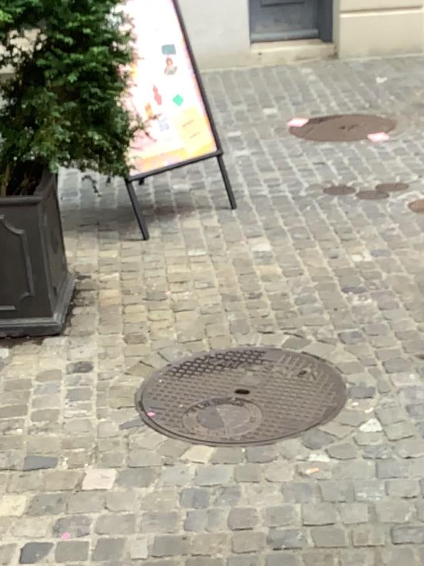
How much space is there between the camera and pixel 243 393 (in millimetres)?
3402

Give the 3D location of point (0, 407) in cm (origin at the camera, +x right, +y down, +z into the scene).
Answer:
(-70, 42, 341)

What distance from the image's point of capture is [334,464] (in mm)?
2955

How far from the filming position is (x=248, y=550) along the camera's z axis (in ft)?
8.56

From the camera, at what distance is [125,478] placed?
2958mm

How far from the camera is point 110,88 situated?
12.4 feet

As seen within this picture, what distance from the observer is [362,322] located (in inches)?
153

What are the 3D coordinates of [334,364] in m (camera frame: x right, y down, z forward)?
(0.43, 0.29, 3.56)

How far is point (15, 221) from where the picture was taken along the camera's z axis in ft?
12.5

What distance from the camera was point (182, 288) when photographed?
4310mm

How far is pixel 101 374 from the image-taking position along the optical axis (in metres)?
3.61
